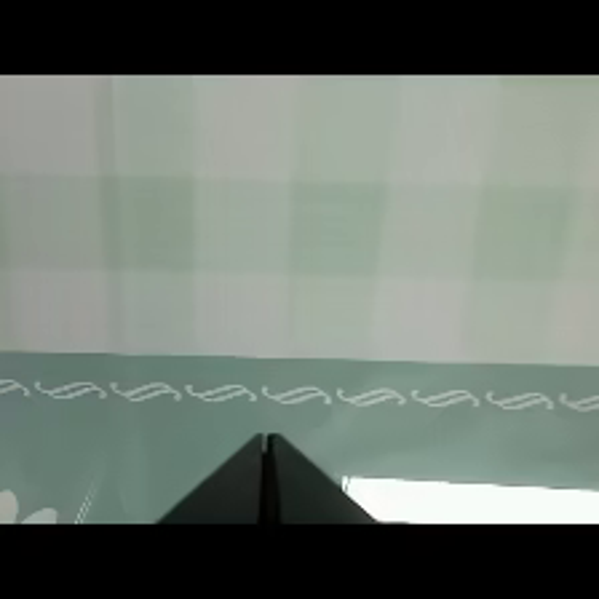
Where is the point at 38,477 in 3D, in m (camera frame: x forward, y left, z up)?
(0.319, 0.115, -0.075)

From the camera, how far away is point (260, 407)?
1.010 feet

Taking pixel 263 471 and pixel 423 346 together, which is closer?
pixel 263 471

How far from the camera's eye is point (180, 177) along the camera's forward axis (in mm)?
266

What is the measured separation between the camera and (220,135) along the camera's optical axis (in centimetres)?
26.0

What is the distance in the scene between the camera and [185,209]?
272mm

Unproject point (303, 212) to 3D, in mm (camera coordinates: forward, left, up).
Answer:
(273, -19, 54)

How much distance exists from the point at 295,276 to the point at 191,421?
3.58 inches

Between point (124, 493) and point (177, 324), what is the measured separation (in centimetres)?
10.0

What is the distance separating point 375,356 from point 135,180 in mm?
140

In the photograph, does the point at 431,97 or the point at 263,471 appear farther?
the point at 431,97

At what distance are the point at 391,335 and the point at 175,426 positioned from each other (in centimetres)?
11.7

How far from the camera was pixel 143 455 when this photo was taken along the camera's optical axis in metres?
0.317

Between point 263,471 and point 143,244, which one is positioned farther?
point 143,244

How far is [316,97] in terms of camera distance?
0.256 metres

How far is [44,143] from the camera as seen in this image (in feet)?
0.852

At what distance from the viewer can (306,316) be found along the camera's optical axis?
29.2 cm

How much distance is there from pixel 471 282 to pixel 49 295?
197mm

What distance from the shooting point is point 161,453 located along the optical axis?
31.6cm

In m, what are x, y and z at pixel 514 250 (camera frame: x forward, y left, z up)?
(0.283, -0.118, 0.038)

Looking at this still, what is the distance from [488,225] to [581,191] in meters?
0.043
